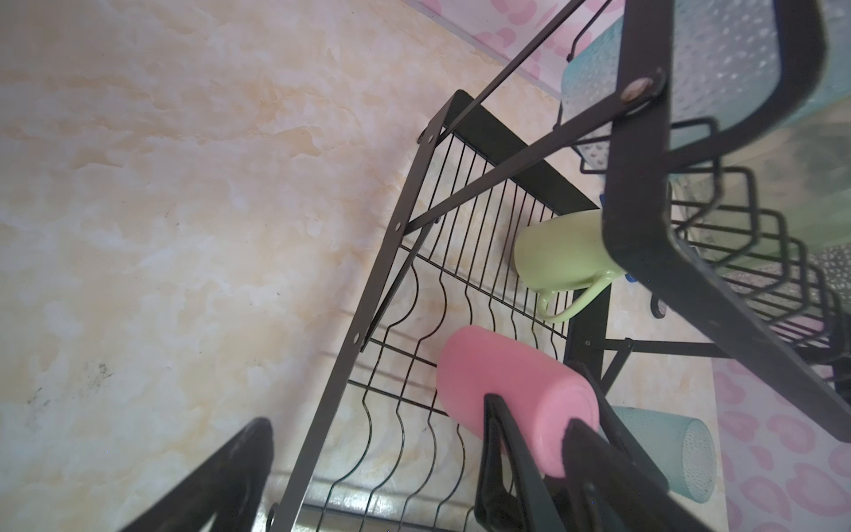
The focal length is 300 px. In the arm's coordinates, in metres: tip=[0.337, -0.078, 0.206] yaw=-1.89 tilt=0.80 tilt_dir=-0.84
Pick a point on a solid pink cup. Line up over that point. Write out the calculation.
Solid pink cup: at (511, 391)
Going straight down, the gripper lands at: (309, 369)
Offset right in the image ≈ 0.102 m
Offset up in the image ≈ -0.004 m
Image right, in the arm's axes = (cos(yaw), sin(yaw)) = (cos(-1.89), sin(-1.89)) = (-0.314, -0.949)
Image up, in the arm's axes = (-sin(yaw), cos(yaw)) = (0.949, -0.314)
Move = offset right × image right + offset up × image up = 0.102 × (-0.314, -0.949) + (-0.004) × (0.949, -0.314) = (-0.036, -0.096) m
Goal = tip + move = (0.337, -0.078) + (-0.036, -0.096) = (0.301, -0.174) m
Distance to move = √((-0.036)² + (-0.096)²) = 0.103 m
Lined up already (within 0.02 m)? 0.103 ≥ 0.02, so no
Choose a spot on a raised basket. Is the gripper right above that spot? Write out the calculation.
Raised basket: at (639, 161)
Going straight down, the gripper lands at: (309, 369)
Offset right in the image ≈ 0.052 m
Offset up in the image ≈ 0.078 m
Image right, in the arm's axes = (cos(yaw), sin(yaw)) = (cos(-1.89), sin(-1.89)) = (-0.314, -0.949)
Image up, in the arm's axes = (-sin(yaw), cos(yaw)) = (0.949, -0.314)
Move = offset right × image right + offset up × image up = 0.052 × (-0.314, -0.949) + 0.078 × (0.949, -0.314) = (0.058, -0.074) m
Goal = tip + move = (0.337, -0.078) + (0.058, -0.074) = (0.395, -0.152) m
Distance to move = √(0.058² + (-0.074)²) = 0.094 m
Lined up (within 0.02 m)? 0.094 ≥ 0.02, so no
